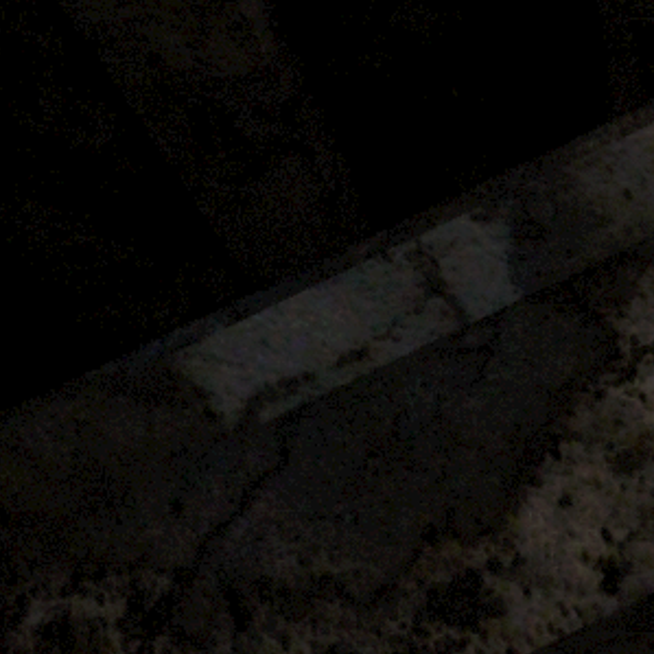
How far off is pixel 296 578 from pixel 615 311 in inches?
16.4

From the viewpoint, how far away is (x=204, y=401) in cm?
75

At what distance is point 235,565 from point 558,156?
54 centimetres

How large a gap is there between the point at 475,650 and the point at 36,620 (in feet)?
1.45

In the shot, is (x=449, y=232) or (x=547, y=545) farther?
(x=449, y=232)

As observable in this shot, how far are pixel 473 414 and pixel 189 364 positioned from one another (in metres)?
0.30

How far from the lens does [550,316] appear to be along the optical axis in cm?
70

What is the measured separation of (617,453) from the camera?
63 centimetres

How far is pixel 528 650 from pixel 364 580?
6.5 inches

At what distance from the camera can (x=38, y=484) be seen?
2.53 ft

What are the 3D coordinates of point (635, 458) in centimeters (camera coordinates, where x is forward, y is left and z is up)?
(63, -29, -13)

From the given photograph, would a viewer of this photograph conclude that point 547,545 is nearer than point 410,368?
Yes

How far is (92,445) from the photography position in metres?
0.76

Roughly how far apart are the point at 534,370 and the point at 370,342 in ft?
0.57

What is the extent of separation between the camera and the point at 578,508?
62 centimetres

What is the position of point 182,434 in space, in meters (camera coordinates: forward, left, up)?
(0.76, 0.15, -0.11)

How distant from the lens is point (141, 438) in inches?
29.9

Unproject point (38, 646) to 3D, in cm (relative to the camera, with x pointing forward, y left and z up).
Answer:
(72, 28, -32)

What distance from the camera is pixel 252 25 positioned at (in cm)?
78

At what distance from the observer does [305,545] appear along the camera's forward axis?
69 cm
